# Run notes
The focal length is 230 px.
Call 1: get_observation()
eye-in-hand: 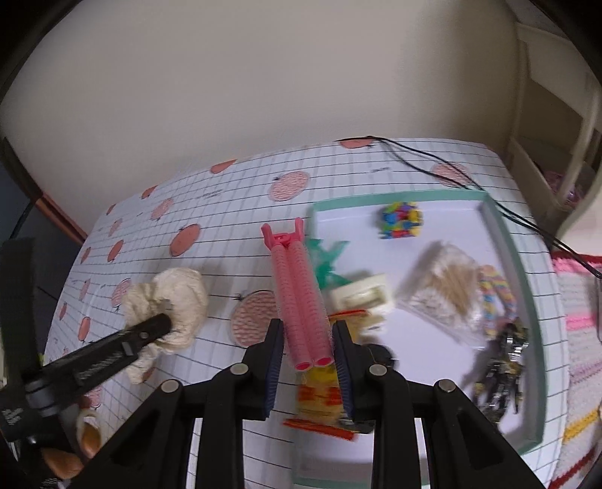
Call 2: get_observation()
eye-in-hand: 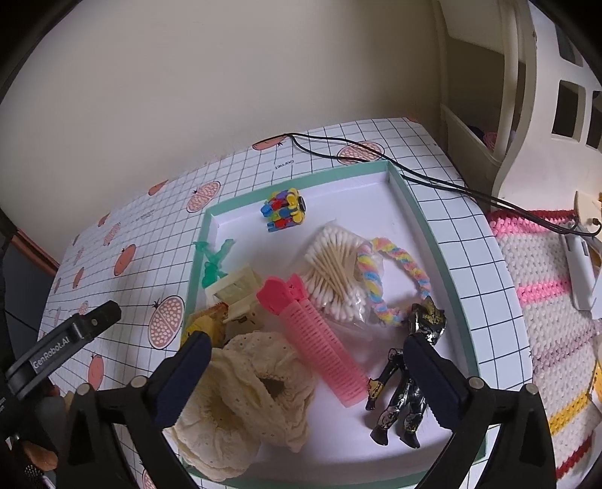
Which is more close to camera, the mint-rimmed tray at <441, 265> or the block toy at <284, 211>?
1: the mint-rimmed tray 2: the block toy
1: the mint-rimmed tray
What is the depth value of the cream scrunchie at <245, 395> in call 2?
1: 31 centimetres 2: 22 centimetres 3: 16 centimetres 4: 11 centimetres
4: 11 centimetres
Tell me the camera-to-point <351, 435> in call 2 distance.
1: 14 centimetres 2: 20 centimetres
1: 14 centimetres
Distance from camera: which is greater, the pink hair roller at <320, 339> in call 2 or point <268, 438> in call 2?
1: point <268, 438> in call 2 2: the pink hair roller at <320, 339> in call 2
2: the pink hair roller at <320, 339> in call 2
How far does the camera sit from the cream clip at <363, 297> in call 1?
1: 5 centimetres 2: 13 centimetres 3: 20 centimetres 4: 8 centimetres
3: 20 centimetres
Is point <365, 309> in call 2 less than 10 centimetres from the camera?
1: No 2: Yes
1: No
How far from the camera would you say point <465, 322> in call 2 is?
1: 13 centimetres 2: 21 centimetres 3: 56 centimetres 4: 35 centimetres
1: 13 centimetres
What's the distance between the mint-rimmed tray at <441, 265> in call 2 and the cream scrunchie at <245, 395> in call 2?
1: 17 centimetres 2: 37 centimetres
1: 17 centimetres
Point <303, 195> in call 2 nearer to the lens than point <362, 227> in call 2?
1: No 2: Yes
1: No
